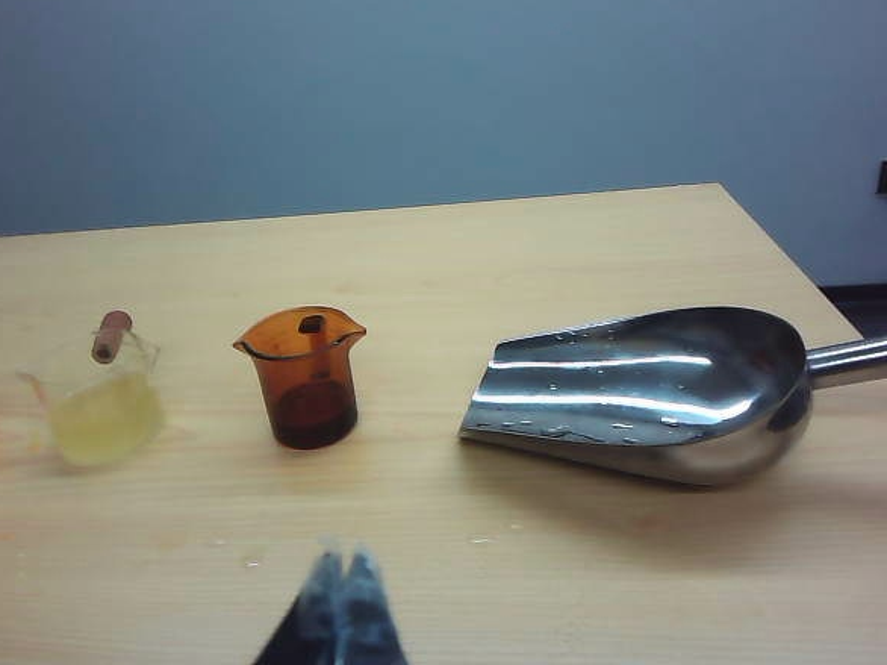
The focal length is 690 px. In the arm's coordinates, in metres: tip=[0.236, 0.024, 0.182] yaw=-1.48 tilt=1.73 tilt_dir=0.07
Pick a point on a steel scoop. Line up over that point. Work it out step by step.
Steel scoop: pixel (645, 390)
Where the gripper would land: below the image
Error right in the image ≈ 0.113 m
Error up in the image ≈ 0.242 m
Image right, in the arm's axes = (cos(yaw), sin(yaw)) = (cos(-1.48), sin(-1.48)) = (0.091, -0.996)
Image up, in the arm's axes = (-sin(yaw), cos(yaw)) = (0.996, 0.091)
Move = error right × image right + error up × image up = 0.113 × (0.091, -0.996) + 0.242 × (0.996, 0.091) = (0.251, -0.091) m
Goal = tip + move = (0.236, 0.024) + (0.251, -0.091) = (0.487, -0.067) m
Distance to move = √(0.251² + (-0.091)²) = 0.267 m
Lined up already (within 0.02 m)? 0.267 ≥ 0.02, so no
